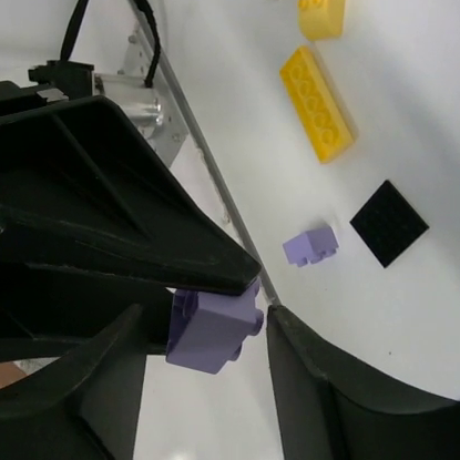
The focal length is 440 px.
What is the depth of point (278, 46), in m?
0.39
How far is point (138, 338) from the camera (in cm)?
12.7
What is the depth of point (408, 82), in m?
0.30
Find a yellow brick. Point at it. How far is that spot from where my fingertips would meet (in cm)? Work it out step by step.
Where the fingertips would meet: pixel (206, 316), depth ≈ 14.9 cm
Yellow brick: pixel (328, 131), depth ≈ 34.7 cm
Forward = object depth - fingertip depth = 34.7 - 14.9 = 19.8 cm
Right of the fingertips ≈ 9.4 cm
Down from the fingertips ≈ -11.8 cm
Straight-line distance = √(forward² + right² + down²) = √(19.8² + 9.4² + (-11.8)²) = 24.9 cm
